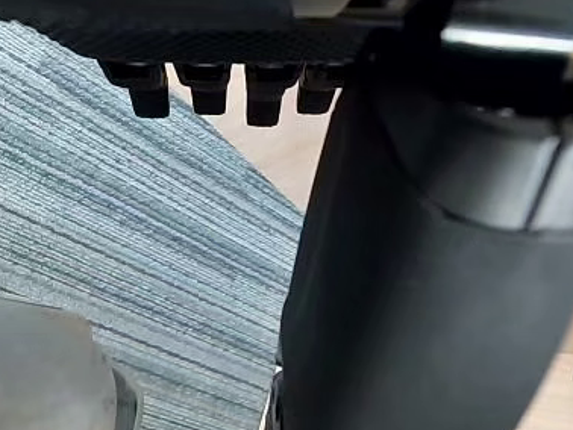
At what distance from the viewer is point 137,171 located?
0.460m

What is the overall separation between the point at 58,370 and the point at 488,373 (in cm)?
7.3

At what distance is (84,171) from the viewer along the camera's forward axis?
0.429 meters

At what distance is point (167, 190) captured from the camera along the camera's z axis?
0.477 meters

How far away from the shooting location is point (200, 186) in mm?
501

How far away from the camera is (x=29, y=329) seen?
0.083 meters

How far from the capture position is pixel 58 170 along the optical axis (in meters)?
0.415

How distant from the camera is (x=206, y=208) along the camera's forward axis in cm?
50.1

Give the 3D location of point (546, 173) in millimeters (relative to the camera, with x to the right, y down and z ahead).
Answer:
(24, -4, 44)

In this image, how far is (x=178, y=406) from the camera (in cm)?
45.4

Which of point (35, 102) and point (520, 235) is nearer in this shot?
point (520, 235)

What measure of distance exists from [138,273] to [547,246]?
1.441 ft

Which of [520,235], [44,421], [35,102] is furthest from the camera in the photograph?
[35,102]

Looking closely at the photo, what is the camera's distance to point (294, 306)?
6.8 cm

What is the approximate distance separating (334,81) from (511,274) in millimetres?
76

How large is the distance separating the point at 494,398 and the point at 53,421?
0.070m

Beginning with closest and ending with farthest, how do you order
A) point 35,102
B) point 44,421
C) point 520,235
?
1. point 520,235
2. point 44,421
3. point 35,102

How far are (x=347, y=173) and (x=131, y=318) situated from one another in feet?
1.400

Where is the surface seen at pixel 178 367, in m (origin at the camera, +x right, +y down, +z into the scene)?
(-0.111, 0.155, 0.458)

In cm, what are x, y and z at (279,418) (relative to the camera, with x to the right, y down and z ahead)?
(-0.1, 3.1, 7.2)

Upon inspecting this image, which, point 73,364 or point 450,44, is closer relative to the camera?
point 450,44

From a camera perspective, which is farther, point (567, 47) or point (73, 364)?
point (73, 364)

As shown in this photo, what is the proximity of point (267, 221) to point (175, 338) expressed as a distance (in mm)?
172
